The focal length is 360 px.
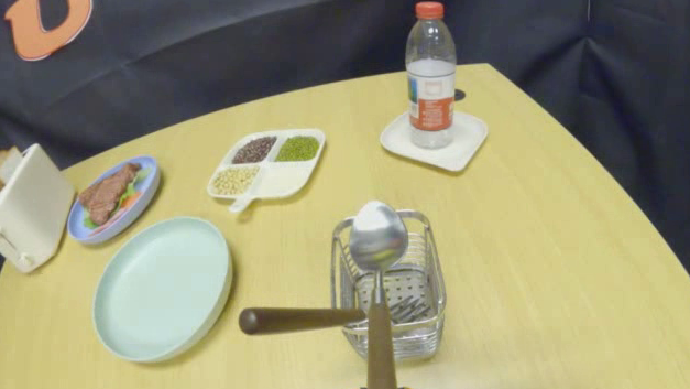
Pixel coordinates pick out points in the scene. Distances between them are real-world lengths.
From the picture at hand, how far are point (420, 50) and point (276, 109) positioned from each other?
0.38 m

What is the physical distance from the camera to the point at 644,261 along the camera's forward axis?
0.848ft

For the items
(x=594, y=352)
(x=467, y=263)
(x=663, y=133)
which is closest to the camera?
(x=594, y=352)

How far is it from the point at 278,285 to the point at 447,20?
0.76 meters

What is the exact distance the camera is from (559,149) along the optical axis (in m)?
0.42

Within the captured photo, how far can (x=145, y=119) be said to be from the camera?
0.78 m

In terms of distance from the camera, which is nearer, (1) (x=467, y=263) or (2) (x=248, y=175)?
(1) (x=467, y=263)

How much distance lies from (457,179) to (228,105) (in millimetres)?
631

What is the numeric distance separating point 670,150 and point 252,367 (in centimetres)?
90.0

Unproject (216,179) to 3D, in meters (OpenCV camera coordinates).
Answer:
(-0.188, -0.030, 0.495)

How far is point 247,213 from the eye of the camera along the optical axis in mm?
446

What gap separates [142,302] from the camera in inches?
13.88

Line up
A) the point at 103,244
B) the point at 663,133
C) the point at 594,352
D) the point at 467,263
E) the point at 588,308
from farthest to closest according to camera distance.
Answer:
the point at 663,133 → the point at 103,244 → the point at 467,263 → the point at 588,308 → the point at 594,352

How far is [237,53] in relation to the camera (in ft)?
2.40

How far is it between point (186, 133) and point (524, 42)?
810 millimetres

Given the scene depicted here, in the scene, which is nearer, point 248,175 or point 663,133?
point 248,175

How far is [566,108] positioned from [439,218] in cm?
73.7

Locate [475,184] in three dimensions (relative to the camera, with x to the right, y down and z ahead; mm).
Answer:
(152, -16, 398)

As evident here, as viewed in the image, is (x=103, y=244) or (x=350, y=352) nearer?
(x=350, y=352)

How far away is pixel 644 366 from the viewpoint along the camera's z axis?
0.18 m

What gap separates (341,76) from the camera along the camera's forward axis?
0.81 m

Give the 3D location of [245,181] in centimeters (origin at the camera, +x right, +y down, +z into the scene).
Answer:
(-13.5, -2.3, 47.1)

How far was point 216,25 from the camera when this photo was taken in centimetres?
67.2
